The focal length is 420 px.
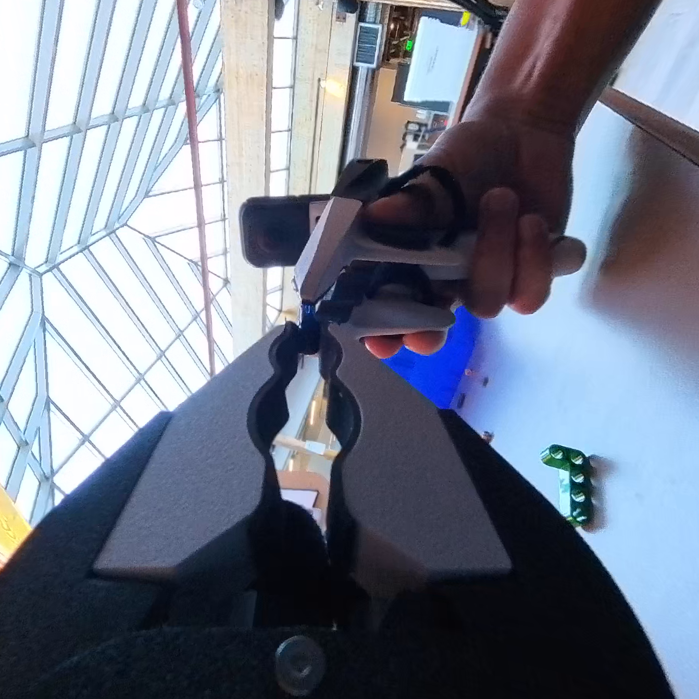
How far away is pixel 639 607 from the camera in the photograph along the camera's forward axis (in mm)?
131

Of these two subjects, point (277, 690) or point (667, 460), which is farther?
point (667, 460)

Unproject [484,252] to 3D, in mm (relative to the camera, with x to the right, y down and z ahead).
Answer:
(61, -44, 205)

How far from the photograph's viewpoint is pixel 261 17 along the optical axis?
15.081ft

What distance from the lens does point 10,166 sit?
4247 mm

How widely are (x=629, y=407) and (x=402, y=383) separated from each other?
0.108 meters

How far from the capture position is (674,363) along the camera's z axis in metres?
0.150

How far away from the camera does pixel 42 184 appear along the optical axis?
4751 millimetres

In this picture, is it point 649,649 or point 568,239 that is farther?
point 568,239

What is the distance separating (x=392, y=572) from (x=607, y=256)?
0.207 meters

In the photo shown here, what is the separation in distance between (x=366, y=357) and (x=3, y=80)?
5337 millimetres

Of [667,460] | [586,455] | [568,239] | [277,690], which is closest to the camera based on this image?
[277,690]

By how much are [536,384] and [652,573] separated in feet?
0.453

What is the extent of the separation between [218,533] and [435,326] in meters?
0.139

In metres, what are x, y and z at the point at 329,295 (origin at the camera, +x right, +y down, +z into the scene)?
(-0.011, -0.025, 0.201)

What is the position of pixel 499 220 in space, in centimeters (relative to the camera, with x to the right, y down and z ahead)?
(6.7, -5.8, 20.4)

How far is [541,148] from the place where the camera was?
238mm

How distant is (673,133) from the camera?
205mm

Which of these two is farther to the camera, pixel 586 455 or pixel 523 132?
pixel 523 132

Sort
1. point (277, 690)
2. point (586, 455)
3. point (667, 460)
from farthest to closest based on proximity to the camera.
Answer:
point (586, 455), point (667, 460), point (277, 690)

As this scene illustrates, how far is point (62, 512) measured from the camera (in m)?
0.066

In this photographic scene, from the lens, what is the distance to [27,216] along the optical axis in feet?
15.448

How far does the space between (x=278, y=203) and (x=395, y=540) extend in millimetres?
246
